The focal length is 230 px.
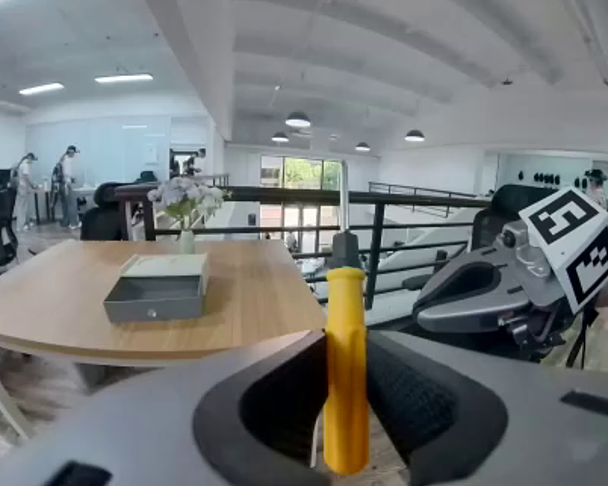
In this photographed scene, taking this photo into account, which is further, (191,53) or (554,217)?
(191,53)

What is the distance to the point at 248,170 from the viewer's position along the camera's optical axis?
6.589m

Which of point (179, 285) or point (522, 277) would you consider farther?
point (179, 285)

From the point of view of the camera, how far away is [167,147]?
460.7 cm

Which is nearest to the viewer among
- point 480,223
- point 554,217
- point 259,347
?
point 259,347

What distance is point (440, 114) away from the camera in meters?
5.076

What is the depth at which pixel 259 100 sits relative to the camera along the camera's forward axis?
542.6cm

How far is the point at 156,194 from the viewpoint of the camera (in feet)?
2.522

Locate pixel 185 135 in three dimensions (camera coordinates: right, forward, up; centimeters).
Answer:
(-279.9, 476.8, 238.2)

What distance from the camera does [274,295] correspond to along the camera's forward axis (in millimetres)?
680

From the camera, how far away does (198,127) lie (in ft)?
15.767

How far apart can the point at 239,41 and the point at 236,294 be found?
182.63 inches

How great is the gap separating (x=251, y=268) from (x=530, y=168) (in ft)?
24.739

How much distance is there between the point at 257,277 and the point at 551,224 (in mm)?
773

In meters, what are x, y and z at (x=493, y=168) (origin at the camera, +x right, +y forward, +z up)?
(5.413, 4.959, 2.094)

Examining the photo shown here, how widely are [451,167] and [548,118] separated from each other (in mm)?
2846

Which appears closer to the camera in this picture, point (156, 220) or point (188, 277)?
point (188, 277)

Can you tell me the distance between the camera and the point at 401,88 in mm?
4503

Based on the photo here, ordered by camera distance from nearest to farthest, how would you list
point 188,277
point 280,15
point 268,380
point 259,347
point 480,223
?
point 268,380 → point 259,347 → point 188,277 → point 480,223 → point 280,15

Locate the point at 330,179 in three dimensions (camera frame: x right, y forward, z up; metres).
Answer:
(0.756, 6.559, 1.885)

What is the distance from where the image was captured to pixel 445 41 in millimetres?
2596

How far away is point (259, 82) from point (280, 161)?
229.9 centimetres

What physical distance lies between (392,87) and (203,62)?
176.16 inches
